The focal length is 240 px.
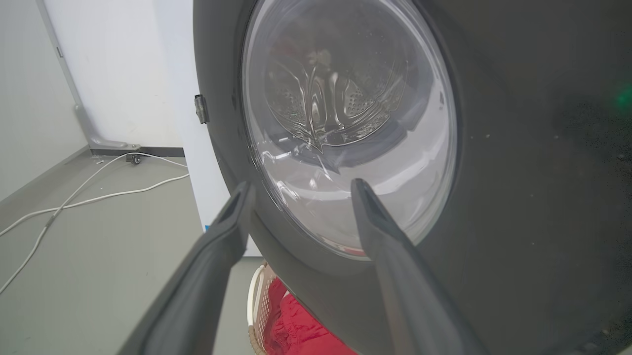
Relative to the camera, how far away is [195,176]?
508 mm

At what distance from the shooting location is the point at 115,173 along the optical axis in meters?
1.008

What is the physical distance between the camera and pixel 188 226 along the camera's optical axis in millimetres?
779

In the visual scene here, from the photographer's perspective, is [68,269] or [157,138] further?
[157,138]

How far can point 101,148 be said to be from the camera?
1.057 meters

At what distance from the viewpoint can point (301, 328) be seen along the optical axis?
44.5 cm

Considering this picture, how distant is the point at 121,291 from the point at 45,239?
37.3cm

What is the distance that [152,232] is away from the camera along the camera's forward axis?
0.749 meters

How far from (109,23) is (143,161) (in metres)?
0.559

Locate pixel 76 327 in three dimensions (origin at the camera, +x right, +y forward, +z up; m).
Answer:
(-0.530, 0.503, -0.352)

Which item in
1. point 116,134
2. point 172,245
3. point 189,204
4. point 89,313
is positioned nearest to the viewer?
point 89,313

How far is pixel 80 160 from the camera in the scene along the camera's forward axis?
1.017 metres

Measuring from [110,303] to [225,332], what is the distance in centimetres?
30.0

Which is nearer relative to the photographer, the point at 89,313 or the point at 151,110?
the point at 89,313

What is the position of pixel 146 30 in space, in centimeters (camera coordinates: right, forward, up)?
(-59.5, 83.5, 50.1)

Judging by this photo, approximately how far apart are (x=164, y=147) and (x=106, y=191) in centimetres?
29.6

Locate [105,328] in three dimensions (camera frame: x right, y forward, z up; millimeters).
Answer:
(-462, 508, -351)

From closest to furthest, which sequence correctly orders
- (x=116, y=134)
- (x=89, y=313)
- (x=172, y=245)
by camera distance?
(x=89, y=313) → (x=172, y=245) → (x=116, y=134)

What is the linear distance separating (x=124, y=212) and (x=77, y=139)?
466 mm

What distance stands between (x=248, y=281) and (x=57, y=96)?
101.2 cm

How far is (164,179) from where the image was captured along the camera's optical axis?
3.251 feet

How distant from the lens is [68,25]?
801mm
